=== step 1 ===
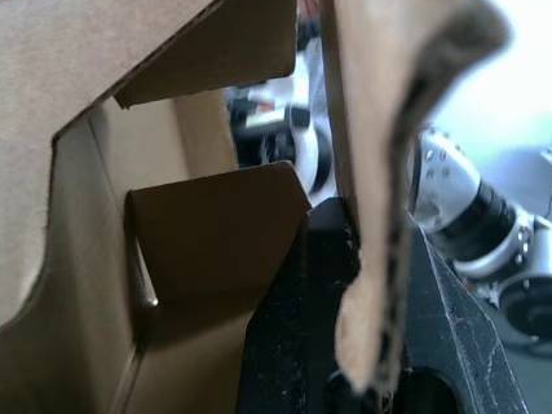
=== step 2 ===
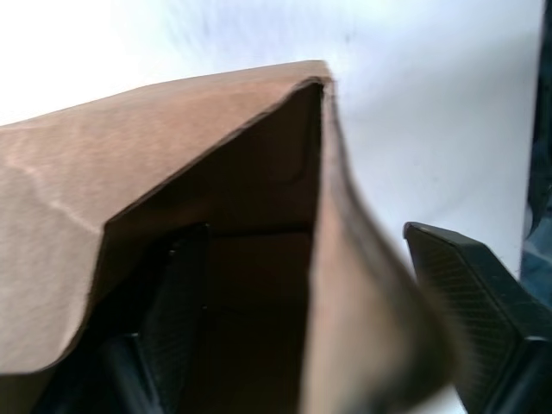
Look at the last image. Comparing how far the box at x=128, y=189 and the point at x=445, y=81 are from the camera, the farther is the point at x=445, y=81.
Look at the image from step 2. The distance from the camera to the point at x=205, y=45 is 135 millimetres.
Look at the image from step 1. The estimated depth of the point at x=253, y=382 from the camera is 63 millimetres.
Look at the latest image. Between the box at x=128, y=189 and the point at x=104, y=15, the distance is 105 millimetres.
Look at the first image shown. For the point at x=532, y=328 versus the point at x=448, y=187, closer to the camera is the point at x=448, y=187.
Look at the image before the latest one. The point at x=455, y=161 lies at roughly 321 millimetres from the camera.
